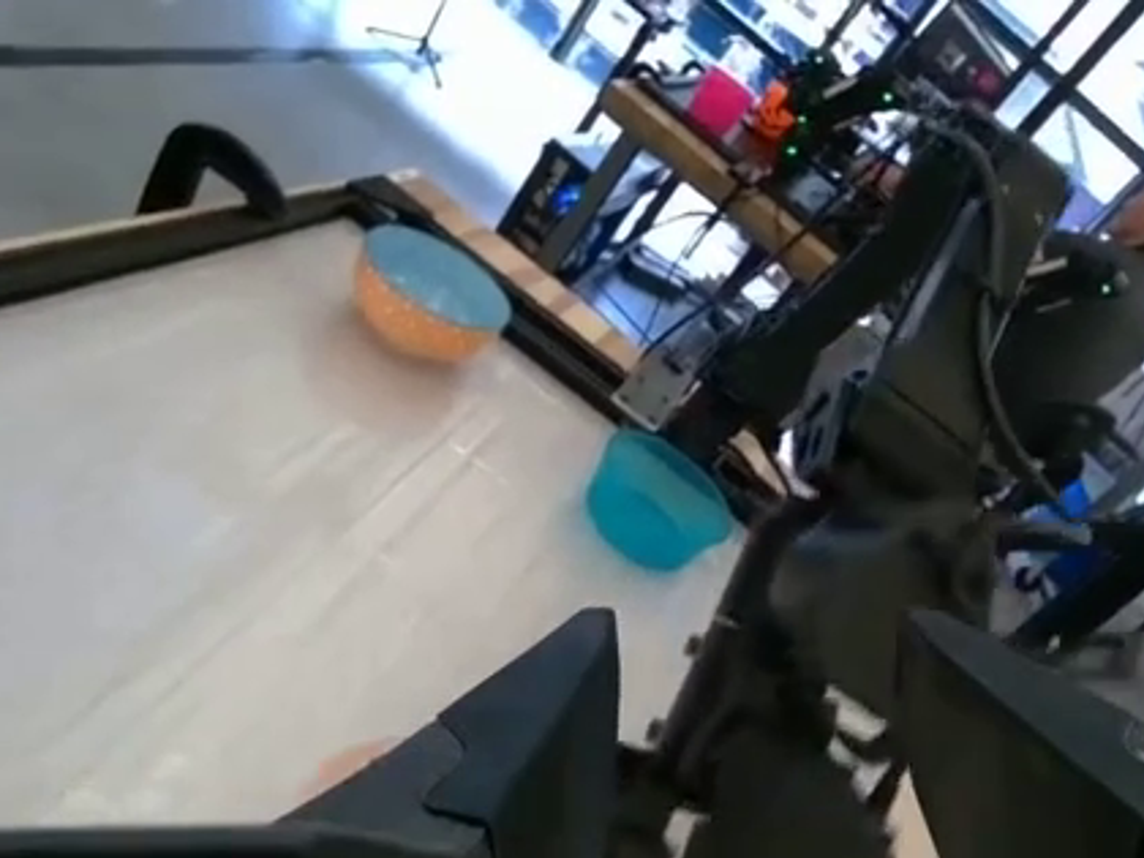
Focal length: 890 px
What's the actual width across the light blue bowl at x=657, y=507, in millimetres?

100

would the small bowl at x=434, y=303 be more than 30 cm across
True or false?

False.

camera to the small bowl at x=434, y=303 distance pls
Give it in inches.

24.7

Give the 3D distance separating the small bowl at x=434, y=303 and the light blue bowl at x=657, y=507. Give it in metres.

0.216

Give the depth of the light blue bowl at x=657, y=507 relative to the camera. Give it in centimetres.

63.7

